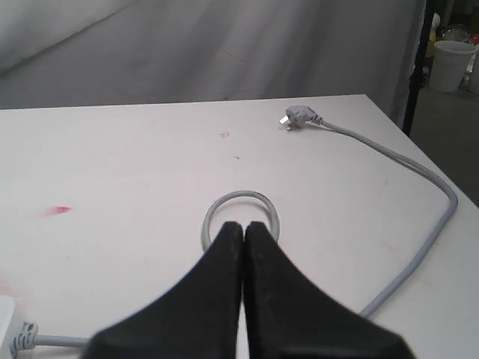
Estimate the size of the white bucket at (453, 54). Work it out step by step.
Actual size ≈ 37.1 cm
Edge pixels: (449, 91), (456, 41)
Size in the image = √((456 − 449)² + (91 − 41)²) = 50 px
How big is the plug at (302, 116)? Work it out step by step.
Actual size ≈ 5.9 cm
Edge pixels: (280, 119), (317, 115)
Size in the image = √((317 − 280)² + (119 − 115)²) = 37 px
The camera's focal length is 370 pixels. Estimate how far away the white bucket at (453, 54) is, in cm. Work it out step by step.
Distance from the camera = focal length × actual size / size in the image = 370 × 37.1 / 50 = 274.5 cm
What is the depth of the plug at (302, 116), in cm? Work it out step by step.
Distance from the camera = focal length × actual size / size in the image = 370 × 5.9 / 37 = 59.0 cm
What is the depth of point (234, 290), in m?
0.076
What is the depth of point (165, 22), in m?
0.885
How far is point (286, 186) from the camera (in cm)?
46.4
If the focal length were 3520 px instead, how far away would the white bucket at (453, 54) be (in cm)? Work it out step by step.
Distance from the camera = focal length × actual size / size in the image = 3520 × 37.1 / 50 = 2611.8 cm
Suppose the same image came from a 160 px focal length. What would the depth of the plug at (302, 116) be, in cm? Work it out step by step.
Distance from the camera = focal length × actual size / size in the image = 160 × 5.9 / 37 = 25.5 cm
